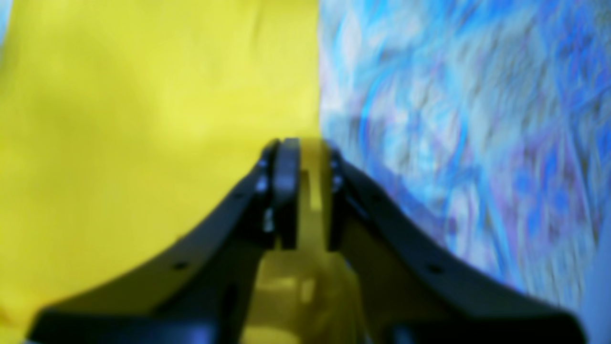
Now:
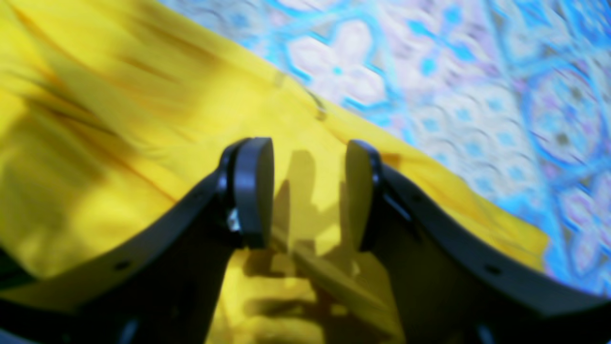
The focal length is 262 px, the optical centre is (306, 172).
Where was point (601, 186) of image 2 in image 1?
[460, 203]
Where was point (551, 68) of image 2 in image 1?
[401, 78]
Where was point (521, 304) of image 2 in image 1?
on the gripper
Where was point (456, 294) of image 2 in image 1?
on the gripper
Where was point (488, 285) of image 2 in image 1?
on the gripper
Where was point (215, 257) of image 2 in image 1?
on the gripper
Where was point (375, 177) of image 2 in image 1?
on the gripper
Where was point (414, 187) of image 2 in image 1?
on the gripper
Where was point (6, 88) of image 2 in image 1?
out of view
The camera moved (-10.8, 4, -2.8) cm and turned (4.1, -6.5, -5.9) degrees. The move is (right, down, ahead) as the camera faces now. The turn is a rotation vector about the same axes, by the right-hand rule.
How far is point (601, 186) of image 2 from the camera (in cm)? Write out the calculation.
Match in image 1: (460, 203)
Lens distortion: too large to triangulate
Depth ≈ 21.5 cm
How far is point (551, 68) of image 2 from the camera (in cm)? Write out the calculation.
Match in image 1: (401, 78)
Lens distortion: small
Without the rotation = (401, 78) rotated by (-4.1, 6.5, 5.9) degrees = (442, 106)
Parallax in x = 442 − 551 = -109 px
Pixels from centre = 442 − 306 = 136 px
Depth = (focal length × move right − pixels from centre × move ahead) / parallax = (262 × (-10.8) − 136 × (-2.8)) / (-109) = (-2829.6 − (-380.8)) / (-109) = -2448.8 / (-109) = 22.5 cm
